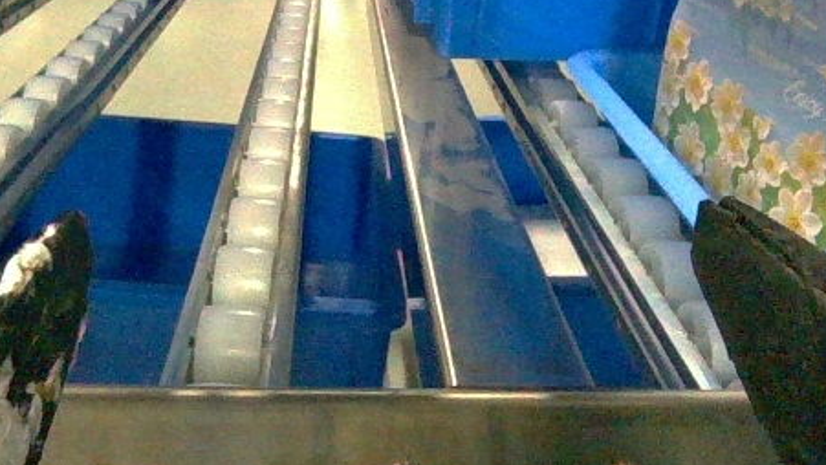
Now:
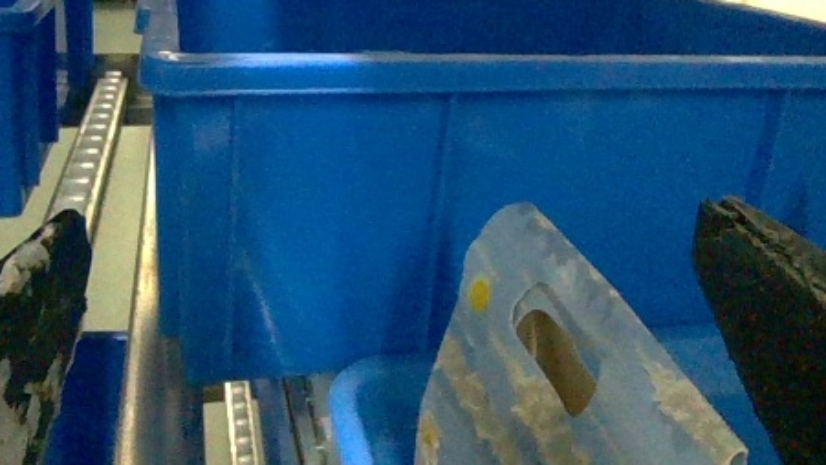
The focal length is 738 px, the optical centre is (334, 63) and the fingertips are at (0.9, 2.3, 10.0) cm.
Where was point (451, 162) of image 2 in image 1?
out of view
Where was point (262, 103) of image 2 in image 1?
out of view
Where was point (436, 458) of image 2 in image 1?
[687, 52]
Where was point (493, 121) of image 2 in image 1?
out of view
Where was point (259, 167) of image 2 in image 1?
out of view
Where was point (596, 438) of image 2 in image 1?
out of view
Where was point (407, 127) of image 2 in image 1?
out of view
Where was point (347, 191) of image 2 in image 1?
out of view
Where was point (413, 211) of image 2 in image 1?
out of view
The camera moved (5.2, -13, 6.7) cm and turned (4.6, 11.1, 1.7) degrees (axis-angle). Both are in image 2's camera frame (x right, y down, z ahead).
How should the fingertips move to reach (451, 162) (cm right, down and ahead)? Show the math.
Same point in image 1: out of view, so can't triangulate
Estimated depth ≈ 35.6 cm
Right of the camera = (x − centre x) × depth / focal length = (451 − 334) × 35.6 / 738 = 5.6 cm
Down from the camera = (y − centre y) × depth / focal length = (162 − 63) × 35.6 / 738 = 4.8 cm
From the fingertips = (right, down, depth) − fingertips = (5.6, 4.8, 35.6) − (0.9, 2.3, 10.0) = (4.7, 2.5, 25.6) cm
If I closed now, would that point be between the fingertips? no
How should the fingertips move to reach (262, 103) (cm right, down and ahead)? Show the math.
Same point in image 1: out of view, so can't triangulate
Estimated depth ≈ 32.5 cm
Right of the camera = (x − centre x) × depth / focal length = (262 − 334) × 32.5 / 738 = -3.2 cm
Down from the camera = (y − centre y) × depth / focal length = (103 − 63) × 32.5 / 738 = 1.8 cm
From the fingertips = (right, down, depth) − fingertips = (-3.2, 1.8, 32.5) − (0.9, 2.3, 10.0) = (-4.1, -0.5, 22.5) cm
If I closed now, would that point be between the fingertips? no
